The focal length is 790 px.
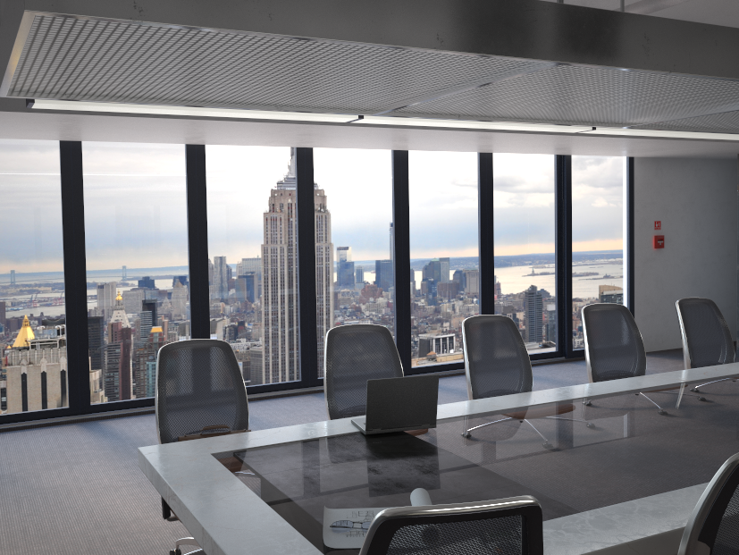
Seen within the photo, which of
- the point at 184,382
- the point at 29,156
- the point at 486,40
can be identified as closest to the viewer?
the point at 486,40

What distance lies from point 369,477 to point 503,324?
213 centimetres

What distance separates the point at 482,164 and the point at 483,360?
470 cm

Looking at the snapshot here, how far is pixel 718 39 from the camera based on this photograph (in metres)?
2.95

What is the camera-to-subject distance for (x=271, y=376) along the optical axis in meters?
8.17

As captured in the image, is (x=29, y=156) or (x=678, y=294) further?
(x=678, y=294)

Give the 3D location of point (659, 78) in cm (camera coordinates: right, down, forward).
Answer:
(112, -77, 306)

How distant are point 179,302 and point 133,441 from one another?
5.15ft

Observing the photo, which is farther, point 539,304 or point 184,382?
point 539,304

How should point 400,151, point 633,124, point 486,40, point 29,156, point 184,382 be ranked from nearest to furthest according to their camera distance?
point 486,40
point 184,382
point 633,124
point 29,156
point 400,151

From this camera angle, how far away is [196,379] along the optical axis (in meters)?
4.12

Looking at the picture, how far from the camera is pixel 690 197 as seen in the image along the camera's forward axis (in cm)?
1074

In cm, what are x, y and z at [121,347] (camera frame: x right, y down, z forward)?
(-233, 66, 745)

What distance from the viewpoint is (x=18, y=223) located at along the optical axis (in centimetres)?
697

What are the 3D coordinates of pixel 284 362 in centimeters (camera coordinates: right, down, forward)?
(-88, 88, 823)

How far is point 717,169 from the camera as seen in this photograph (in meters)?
11.0

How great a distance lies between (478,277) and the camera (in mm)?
9311

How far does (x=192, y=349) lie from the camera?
13.7 feet

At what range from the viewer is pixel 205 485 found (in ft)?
10.3

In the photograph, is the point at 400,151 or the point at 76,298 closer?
the point at 76,298

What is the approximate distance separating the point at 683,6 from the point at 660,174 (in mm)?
4815

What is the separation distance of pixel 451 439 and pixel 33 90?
237 cm

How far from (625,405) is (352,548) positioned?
2.37 metres
